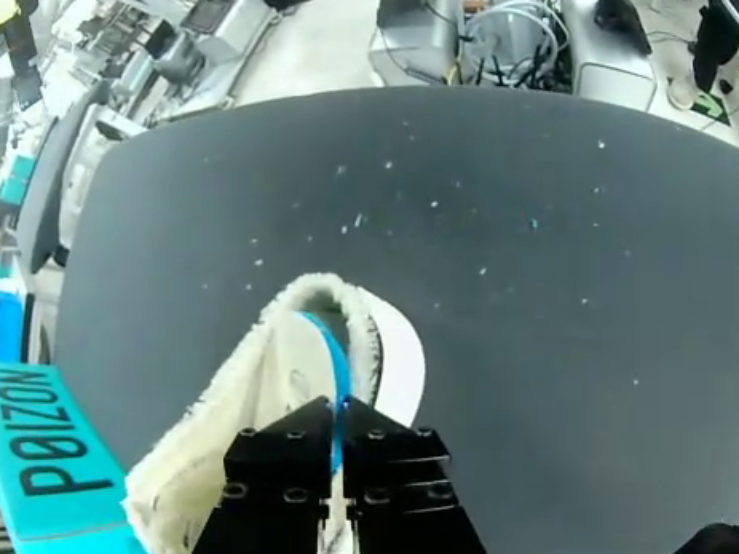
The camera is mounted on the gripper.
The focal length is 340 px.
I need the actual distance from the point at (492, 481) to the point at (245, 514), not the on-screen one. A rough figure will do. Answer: approx. 124 mm
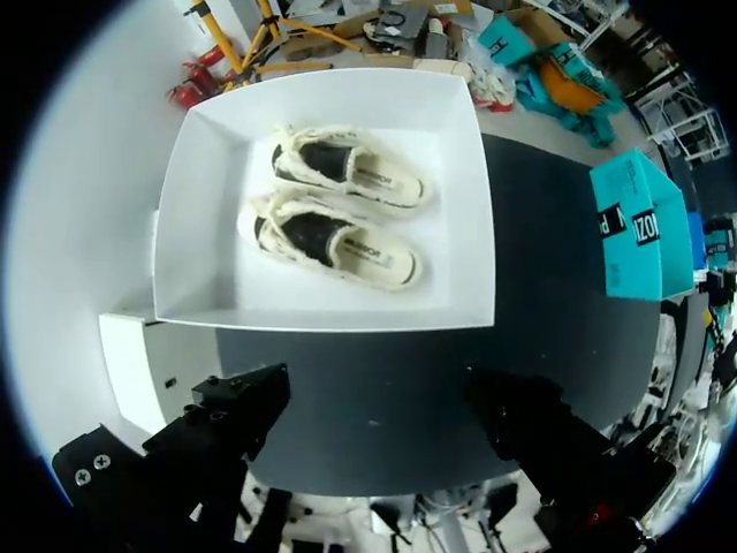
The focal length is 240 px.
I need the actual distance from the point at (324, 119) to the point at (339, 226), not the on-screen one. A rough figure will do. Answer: approx. 188 mm
